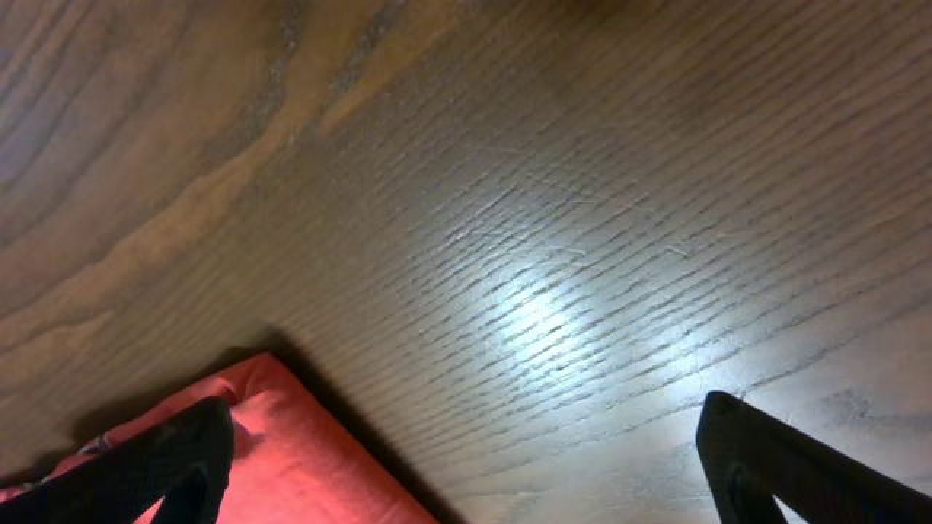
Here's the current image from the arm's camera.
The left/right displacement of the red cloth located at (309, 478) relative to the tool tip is 6.2 cm left.
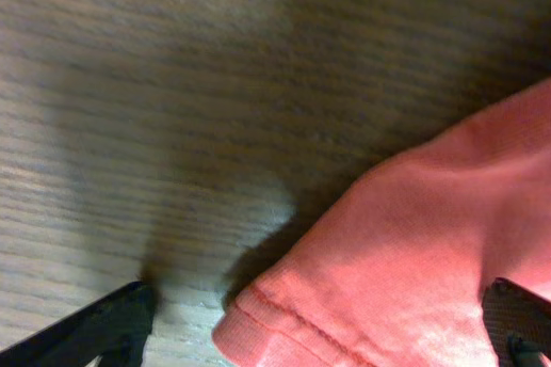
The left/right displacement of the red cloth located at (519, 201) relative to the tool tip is 5.3 cm right.
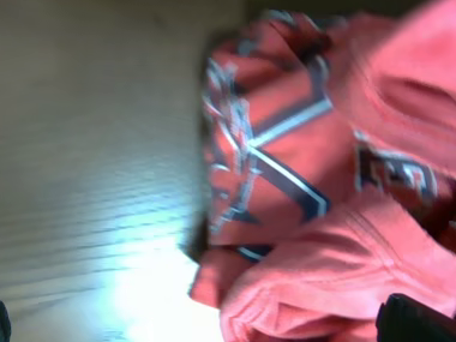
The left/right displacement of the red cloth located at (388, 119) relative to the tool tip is 8.1 cm right.
